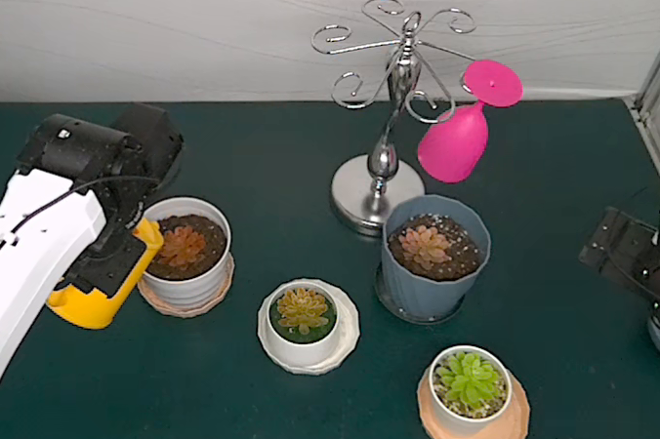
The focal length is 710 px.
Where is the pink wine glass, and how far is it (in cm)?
(454, 146), 96.5 cm
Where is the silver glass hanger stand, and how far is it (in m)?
(377, 190), 1.094 m
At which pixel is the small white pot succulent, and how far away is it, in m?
(310, 327), 0.896 m
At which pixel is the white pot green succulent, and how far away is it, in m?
(470, 387), 0.805 m
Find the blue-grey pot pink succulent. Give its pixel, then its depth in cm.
(435, 246), 93.1 cm
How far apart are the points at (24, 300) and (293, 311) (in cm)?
46.0
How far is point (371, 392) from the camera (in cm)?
92.0
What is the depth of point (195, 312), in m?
0.972
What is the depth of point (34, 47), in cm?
117.2
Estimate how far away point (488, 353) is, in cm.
84.5
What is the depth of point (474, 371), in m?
0.807
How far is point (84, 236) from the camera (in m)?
0.529
